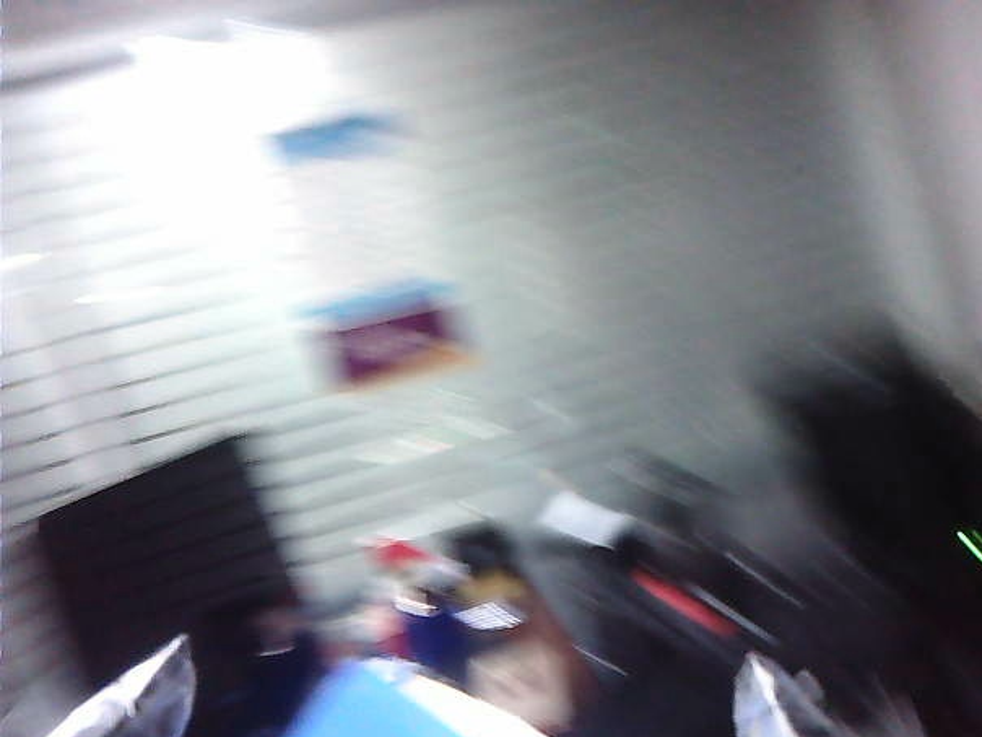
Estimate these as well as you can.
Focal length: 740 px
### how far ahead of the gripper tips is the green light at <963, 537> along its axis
14.2 cm

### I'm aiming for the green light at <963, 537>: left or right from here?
right

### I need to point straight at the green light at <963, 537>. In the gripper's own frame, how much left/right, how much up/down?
16.0 cm to the right, 9.3 cm down

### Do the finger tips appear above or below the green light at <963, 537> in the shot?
below

